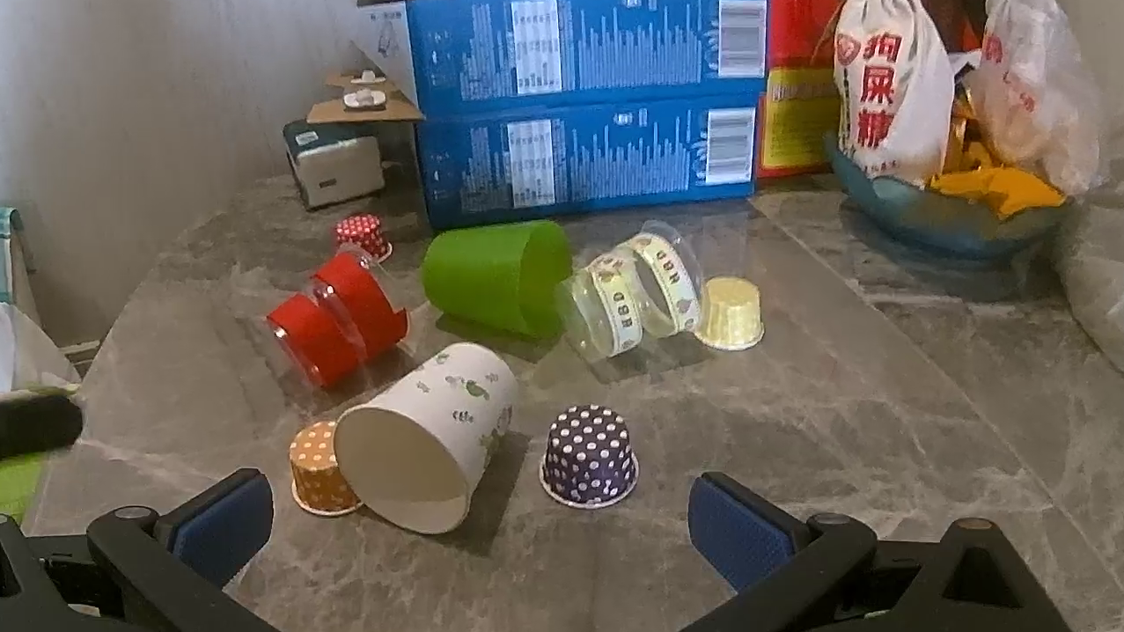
The span of the white paper cup located at x=432, y=447 along its longest direction is 9 cm.
Between the small grey box located at x=336, y=165 and the white paper cup located at x=432, y=447, the nearer to the camera turns out to be the white paper cup.
The estimated distance from the white paper cup located at x=432, y=447 to the small grey box located at x=336, y=165 is 44 cm.
The image puts the grey marble table located at x=885, y=421 at a depth of 32 cm.
From the grey marble table located at x=885, y=421 to the green cup located at x=494, y=280 it is 25 cm.
